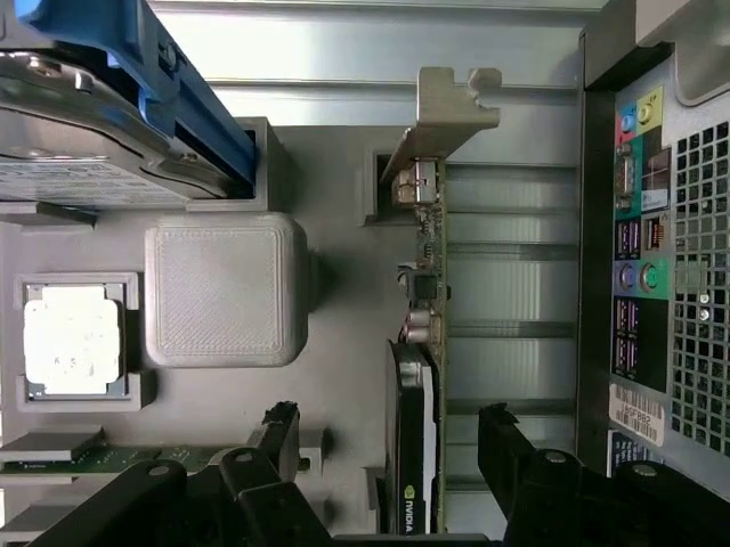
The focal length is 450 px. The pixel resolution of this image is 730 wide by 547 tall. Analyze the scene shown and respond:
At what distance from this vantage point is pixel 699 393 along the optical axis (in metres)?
0.159

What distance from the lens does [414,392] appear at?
14.7cm

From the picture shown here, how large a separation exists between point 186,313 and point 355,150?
0.160 m

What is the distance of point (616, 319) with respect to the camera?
0.209 meters

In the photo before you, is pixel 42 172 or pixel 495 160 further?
pixel 495 160

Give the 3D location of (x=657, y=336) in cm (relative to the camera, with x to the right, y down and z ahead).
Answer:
(12.0, 2.4, 18.1)

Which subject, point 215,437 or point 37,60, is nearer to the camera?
point 37,60

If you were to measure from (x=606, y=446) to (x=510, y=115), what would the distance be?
0.170 metres

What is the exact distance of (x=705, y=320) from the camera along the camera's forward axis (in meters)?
0.156

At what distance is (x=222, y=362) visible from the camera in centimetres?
8.2

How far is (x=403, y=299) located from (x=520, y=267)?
6.3 centimetres

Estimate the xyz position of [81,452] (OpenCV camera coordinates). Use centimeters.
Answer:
(-13.0, 8.0, 20.5)

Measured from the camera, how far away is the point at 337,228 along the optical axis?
0.224m

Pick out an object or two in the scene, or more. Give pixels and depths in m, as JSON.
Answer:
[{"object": "gpu", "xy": [415, 457], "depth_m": 0.148}]

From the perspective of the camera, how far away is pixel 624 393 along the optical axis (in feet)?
0.661

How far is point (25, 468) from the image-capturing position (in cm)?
19.7

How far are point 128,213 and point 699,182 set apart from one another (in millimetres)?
244

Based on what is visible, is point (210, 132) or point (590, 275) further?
point (590, 275)
